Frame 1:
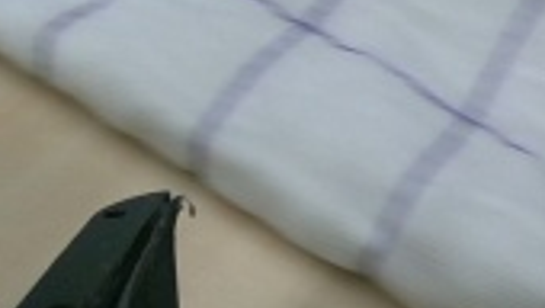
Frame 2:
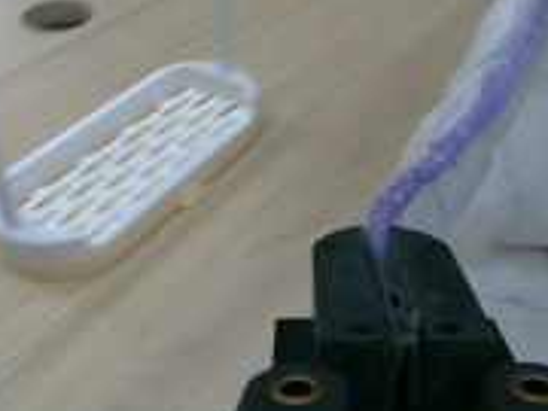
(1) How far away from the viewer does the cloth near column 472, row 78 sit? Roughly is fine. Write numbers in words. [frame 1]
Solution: seventeen centimetres
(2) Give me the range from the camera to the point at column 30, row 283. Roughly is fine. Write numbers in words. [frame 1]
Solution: fourteen centimetres
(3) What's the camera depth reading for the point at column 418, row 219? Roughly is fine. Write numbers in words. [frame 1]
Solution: fourteen centimetres
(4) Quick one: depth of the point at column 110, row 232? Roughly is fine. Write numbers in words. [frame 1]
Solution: nine centimetres
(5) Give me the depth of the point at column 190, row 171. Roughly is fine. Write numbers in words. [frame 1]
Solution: sixteen centimetres
